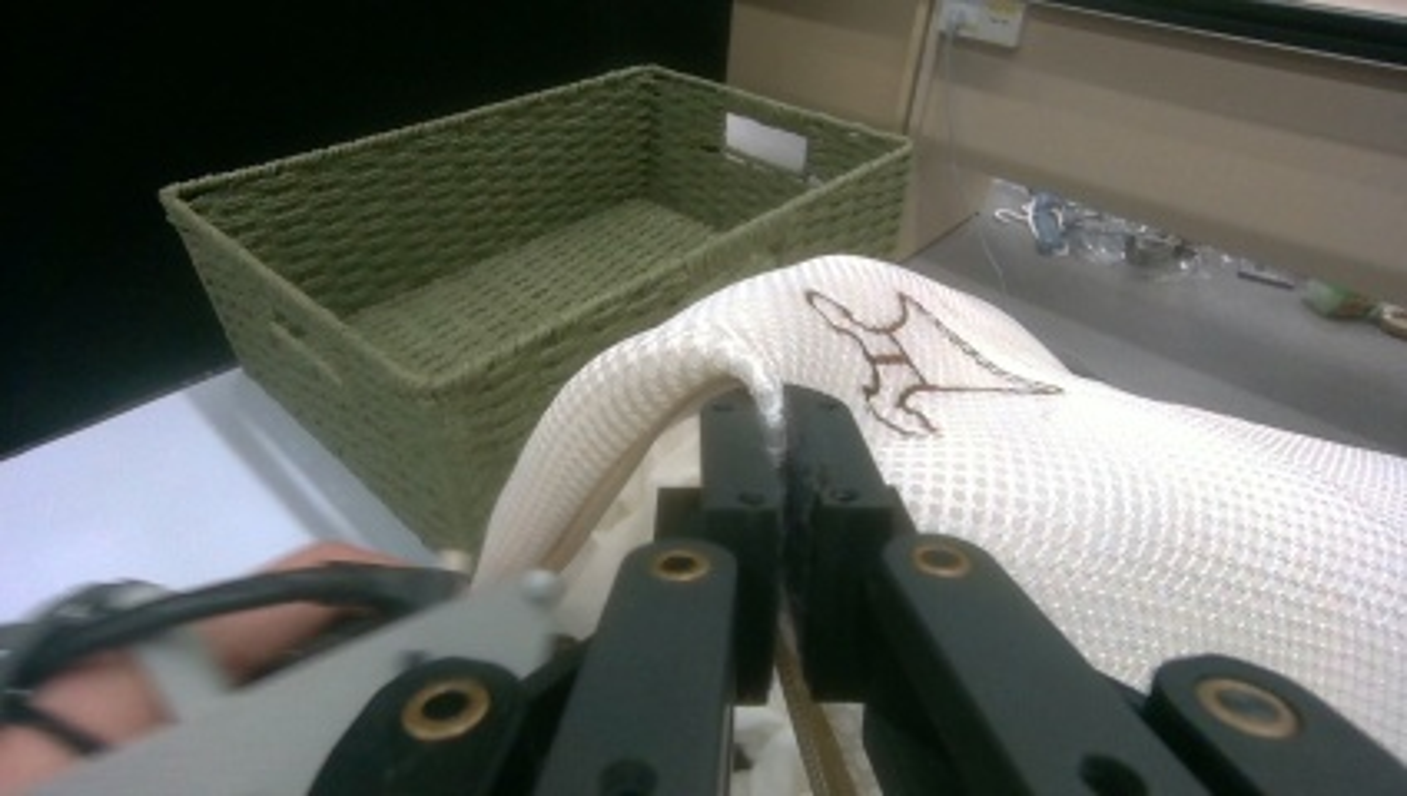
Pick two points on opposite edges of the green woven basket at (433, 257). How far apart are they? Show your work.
Real span ≈ 40.5 cm
Opposite edges: (262, 383), (896, 222)
Apparent span = √((896 − 262)² + (383 − 222)²) = 654 px
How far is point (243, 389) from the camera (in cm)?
43.4
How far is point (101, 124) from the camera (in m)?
0.687
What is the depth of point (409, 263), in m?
0.500
